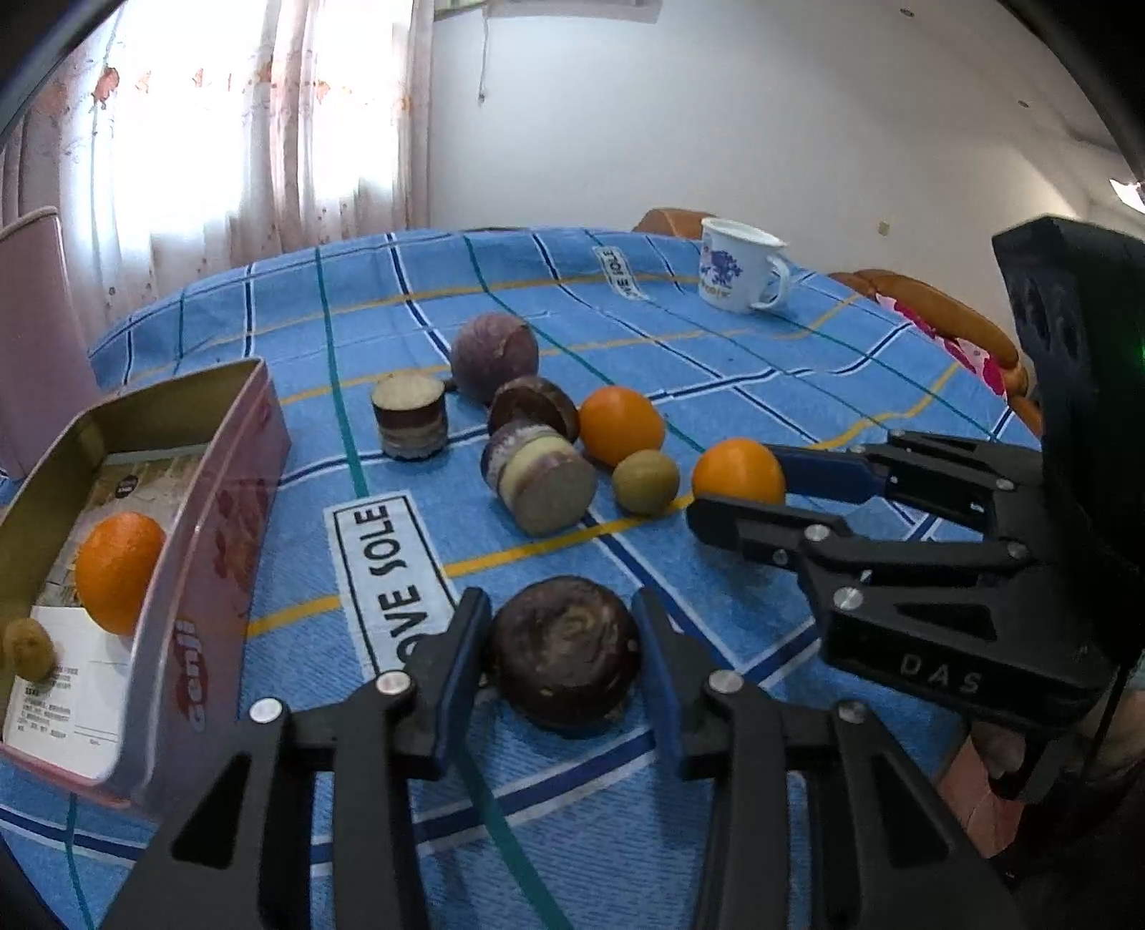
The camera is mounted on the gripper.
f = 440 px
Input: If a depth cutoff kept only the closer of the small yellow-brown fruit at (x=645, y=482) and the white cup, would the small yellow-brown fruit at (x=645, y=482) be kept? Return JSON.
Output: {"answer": "yes"}
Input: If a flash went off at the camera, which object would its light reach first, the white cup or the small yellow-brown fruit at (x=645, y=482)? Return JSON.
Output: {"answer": "the small yellow-brown fruit"}
